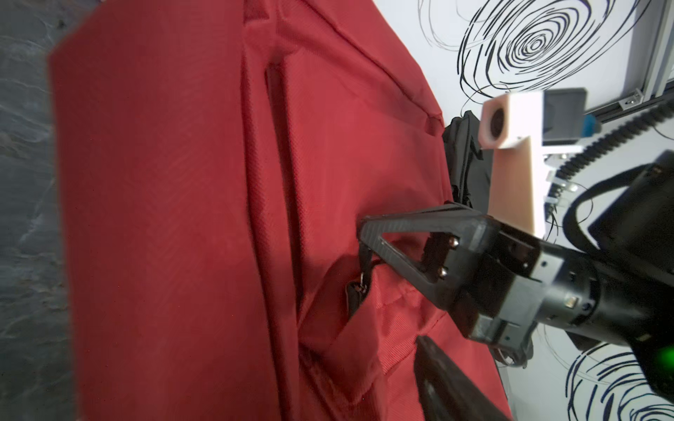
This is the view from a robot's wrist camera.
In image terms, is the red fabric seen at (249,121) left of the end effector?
Yes
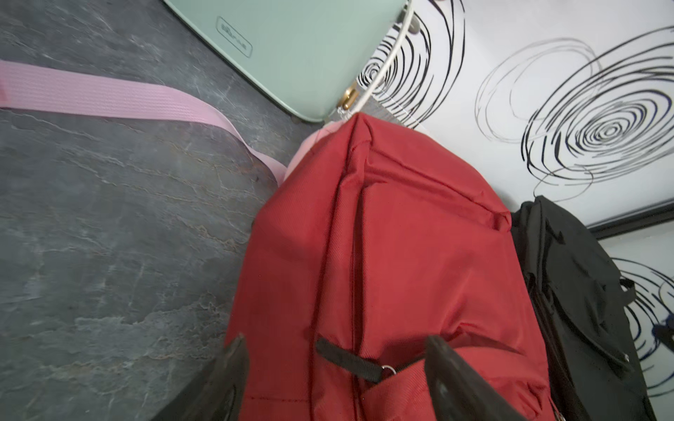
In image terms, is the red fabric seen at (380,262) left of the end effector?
No
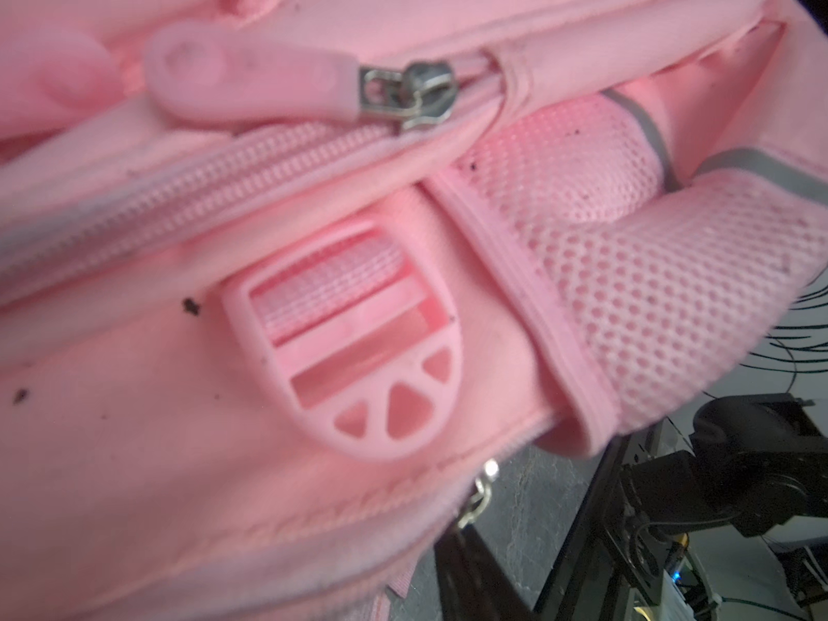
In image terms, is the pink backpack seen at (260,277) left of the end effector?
Yes
